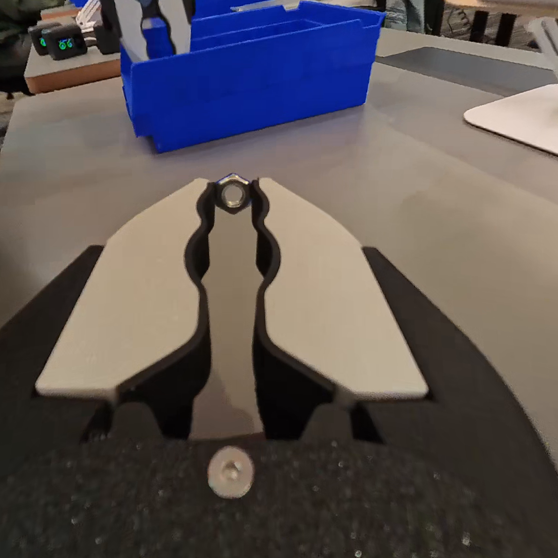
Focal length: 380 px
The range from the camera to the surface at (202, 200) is 109 mm.
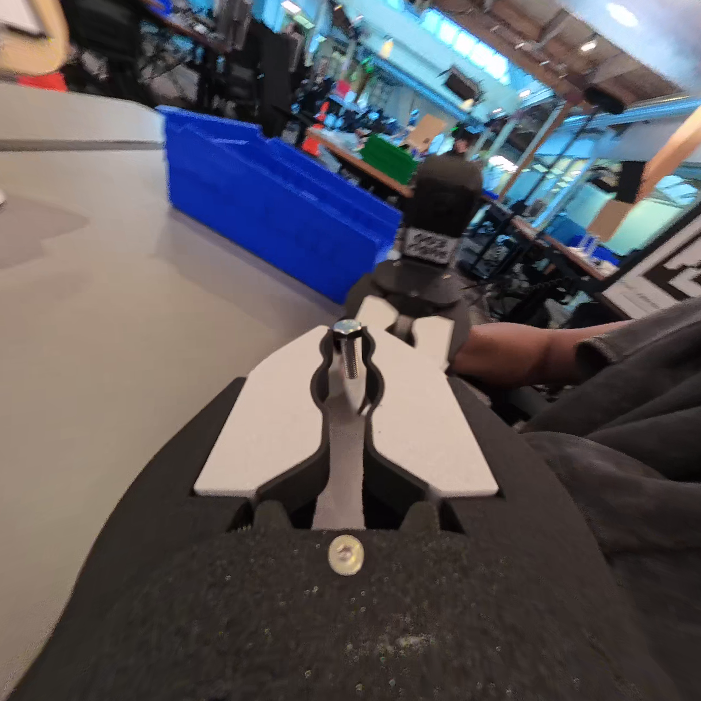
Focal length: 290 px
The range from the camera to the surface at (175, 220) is 366 mm.
